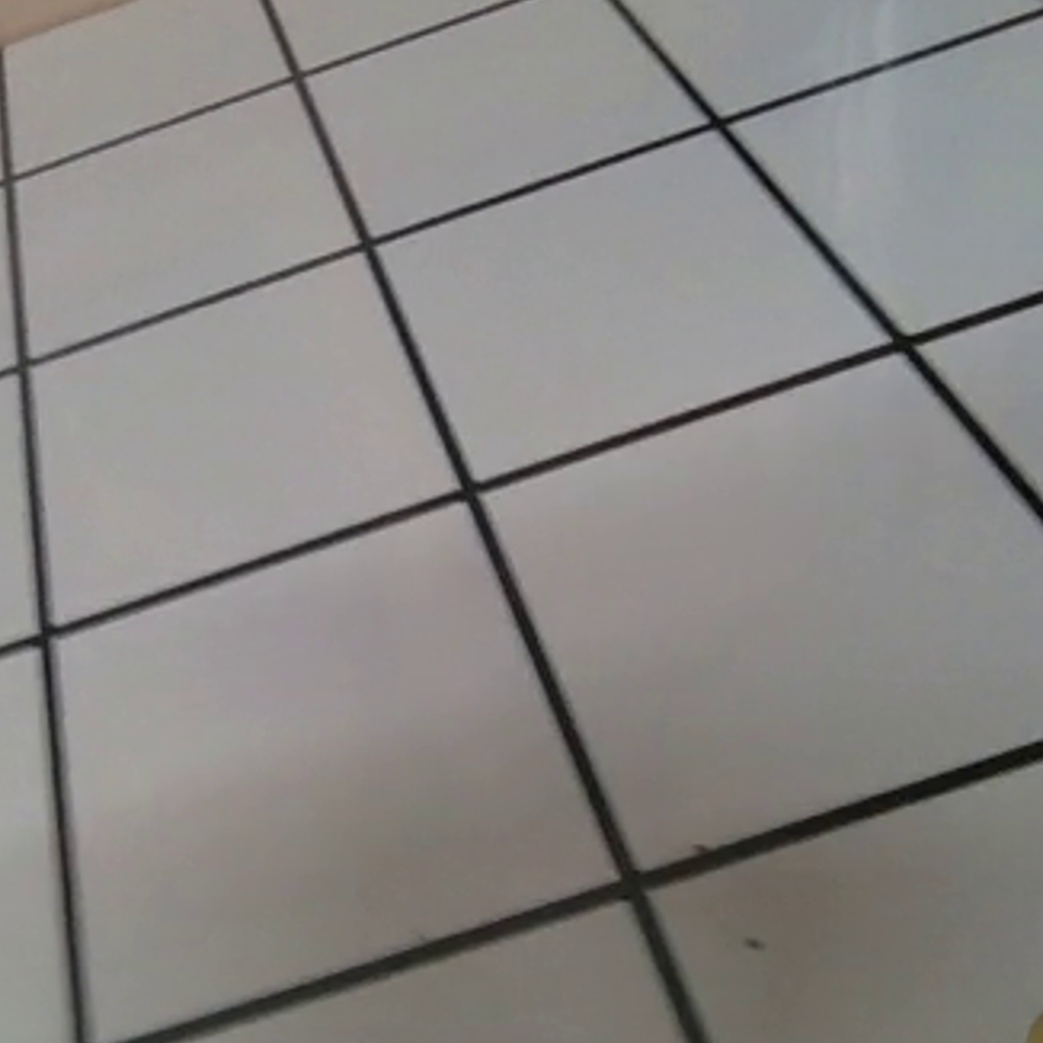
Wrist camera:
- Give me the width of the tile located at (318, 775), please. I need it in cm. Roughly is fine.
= 9
